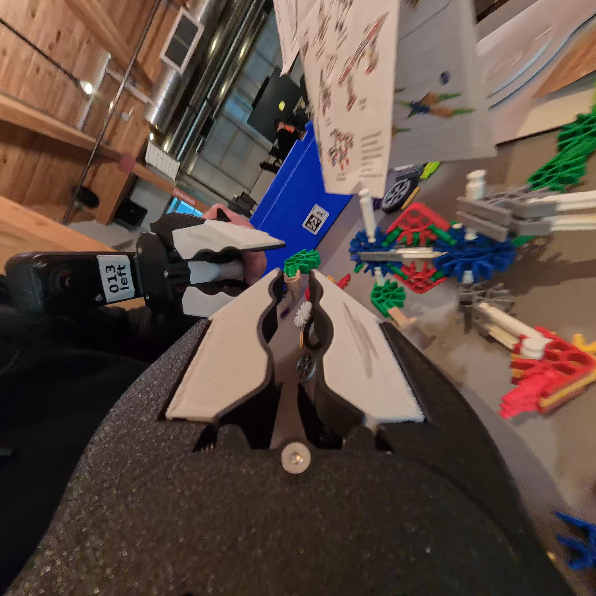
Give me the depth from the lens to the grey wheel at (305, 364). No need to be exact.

29 cm

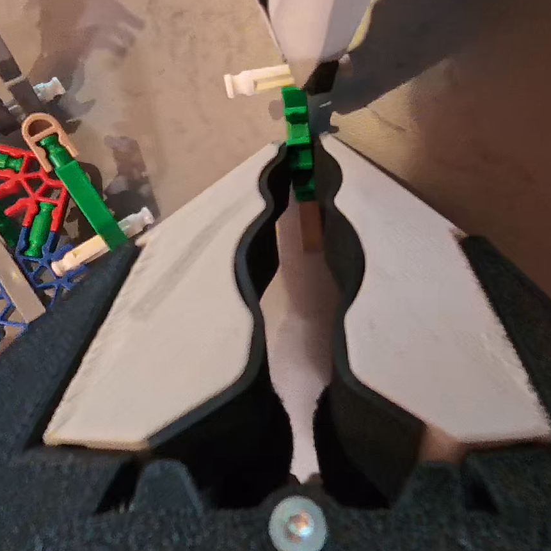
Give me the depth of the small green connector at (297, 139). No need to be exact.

13 cm

